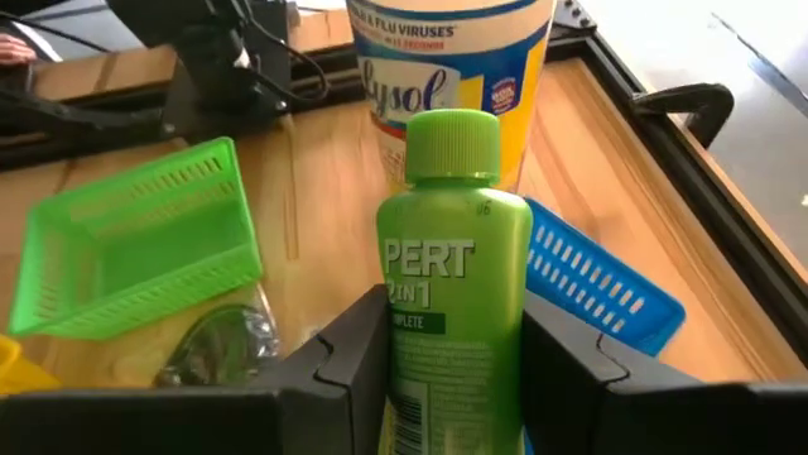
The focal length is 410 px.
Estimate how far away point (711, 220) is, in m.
0.29
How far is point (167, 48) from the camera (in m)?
0.49
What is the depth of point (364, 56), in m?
0.19
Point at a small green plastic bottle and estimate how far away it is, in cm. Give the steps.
Location: (451, 278)
Opposite edges: (385, 281), (524, 281)
Size in pixels = 524 - 385 = 139 px
Actual size ~ 3.0 cm
Distance = focal length * actual size / size in pixels = 410 * 3.0 / 139 = 8.8 cm
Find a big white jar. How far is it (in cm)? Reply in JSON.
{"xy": [451, 57], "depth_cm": 16.8}
